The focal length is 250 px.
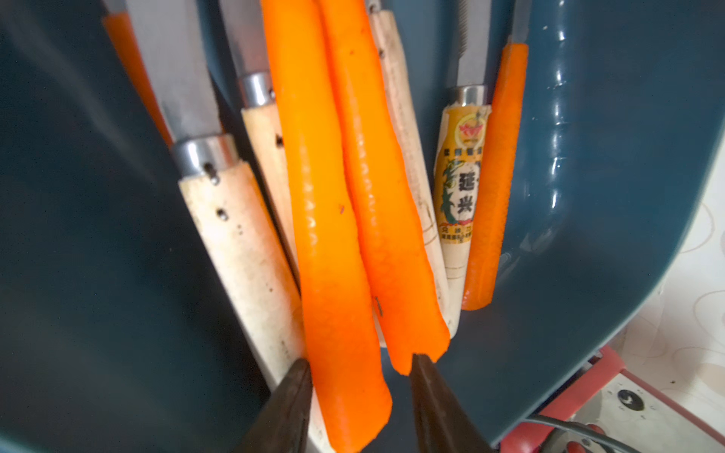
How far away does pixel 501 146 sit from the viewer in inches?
5.33

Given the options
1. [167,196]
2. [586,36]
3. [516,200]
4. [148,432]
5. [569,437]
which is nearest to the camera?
[148,432]

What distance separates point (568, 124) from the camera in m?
0.155

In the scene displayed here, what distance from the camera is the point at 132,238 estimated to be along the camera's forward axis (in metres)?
0.077

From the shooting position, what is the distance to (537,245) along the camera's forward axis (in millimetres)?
186

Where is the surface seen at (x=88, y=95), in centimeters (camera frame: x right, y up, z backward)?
(-7.8, 3.5, -7.2)

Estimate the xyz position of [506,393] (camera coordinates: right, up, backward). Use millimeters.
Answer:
(80, -86, -139)

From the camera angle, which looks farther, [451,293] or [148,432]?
[451,293]

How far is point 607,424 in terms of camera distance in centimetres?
27.1

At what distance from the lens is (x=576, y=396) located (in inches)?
11.34

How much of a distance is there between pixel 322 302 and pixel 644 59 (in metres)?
0.182

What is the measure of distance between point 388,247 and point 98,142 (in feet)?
0.304

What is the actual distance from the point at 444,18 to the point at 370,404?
0.497 feet

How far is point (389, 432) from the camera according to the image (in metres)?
0.138

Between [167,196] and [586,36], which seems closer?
[167,196]

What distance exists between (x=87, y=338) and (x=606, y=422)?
1.400 ft

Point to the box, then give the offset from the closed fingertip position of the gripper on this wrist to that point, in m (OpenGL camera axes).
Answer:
[588, 196], offset (0.149, 0.069, -0.071)

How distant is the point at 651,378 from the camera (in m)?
0.450
